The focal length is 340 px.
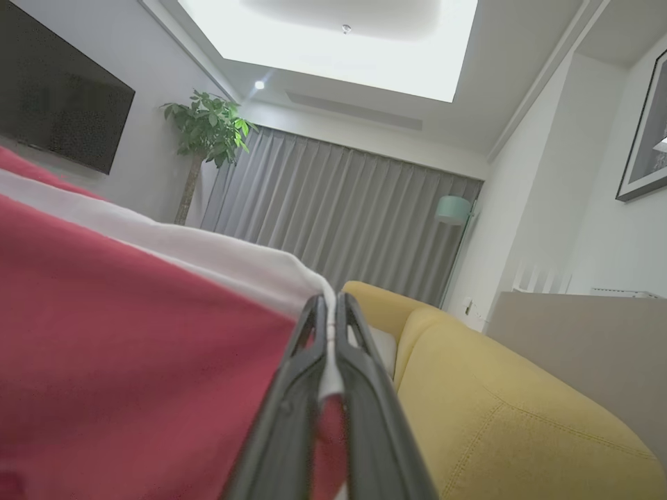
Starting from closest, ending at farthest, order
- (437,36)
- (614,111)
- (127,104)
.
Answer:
(614,111), (437,36), (127,104)

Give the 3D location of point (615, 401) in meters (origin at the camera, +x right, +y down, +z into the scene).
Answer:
(0.550, 0.295, 0.635)

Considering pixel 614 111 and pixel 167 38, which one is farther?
pixel 167 38

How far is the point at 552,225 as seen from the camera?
1718 mm

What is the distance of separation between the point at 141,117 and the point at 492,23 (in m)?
2.786

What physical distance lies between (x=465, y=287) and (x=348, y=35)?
2142 millimetres

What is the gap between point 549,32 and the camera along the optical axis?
2.083 m

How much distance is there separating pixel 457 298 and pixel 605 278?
1468 mm

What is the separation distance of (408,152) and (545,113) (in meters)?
1.941

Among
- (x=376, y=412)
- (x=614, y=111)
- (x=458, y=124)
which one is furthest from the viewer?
(x=458, y=124)

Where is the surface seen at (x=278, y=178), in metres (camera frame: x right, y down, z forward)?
(-0.652, -0.846, 4.167)

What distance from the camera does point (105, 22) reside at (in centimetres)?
251.4

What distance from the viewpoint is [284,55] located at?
323.7cm

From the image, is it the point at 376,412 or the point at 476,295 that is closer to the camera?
the point at 376,412

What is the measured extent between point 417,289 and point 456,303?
96.8 cm

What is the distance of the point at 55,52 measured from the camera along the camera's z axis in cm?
216.8

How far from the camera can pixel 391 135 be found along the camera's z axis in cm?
393.6

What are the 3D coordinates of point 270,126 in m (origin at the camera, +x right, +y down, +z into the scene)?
(-0.754, -1.472, 4.218)

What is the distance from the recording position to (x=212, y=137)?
3.472 m

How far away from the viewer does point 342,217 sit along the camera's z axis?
3.977 m

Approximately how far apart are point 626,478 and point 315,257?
3615 millimetres

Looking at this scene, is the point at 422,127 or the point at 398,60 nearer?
the point at 398,60

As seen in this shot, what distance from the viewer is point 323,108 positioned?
4.066 m
